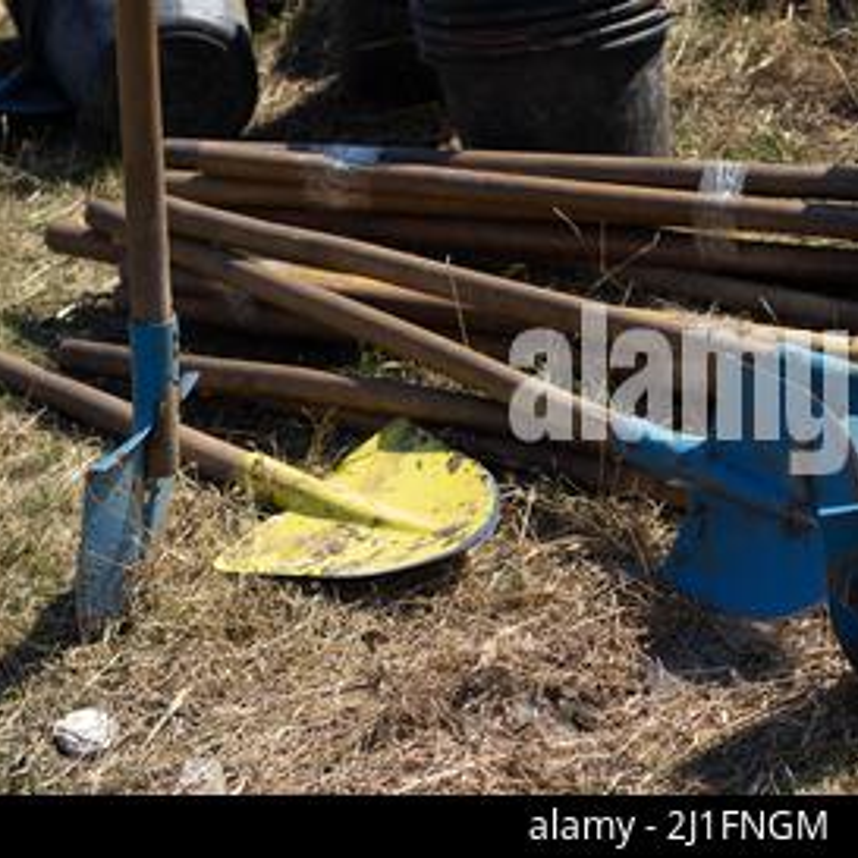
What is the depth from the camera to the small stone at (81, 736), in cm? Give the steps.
Edges: (50, 732), (118, 732)
Actual span across the view ≈ 10.9 cm
Apparent span = 118 - 50 = 68 px
Focal length ≈ 2080 px
Depth = focal length · actual span / apparent span = 2080 · 10.9 / 68 = 333.4 cm
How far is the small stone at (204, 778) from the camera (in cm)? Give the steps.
Edges: (174, 785), (227, 785)
Actual span across the view ≈ 8.3 cm
Apparent span = 227 - 174 = 53 px
Depth = focal length · actual span / apparent span = 2080 · 8.3 / 53 = 325.7 cm
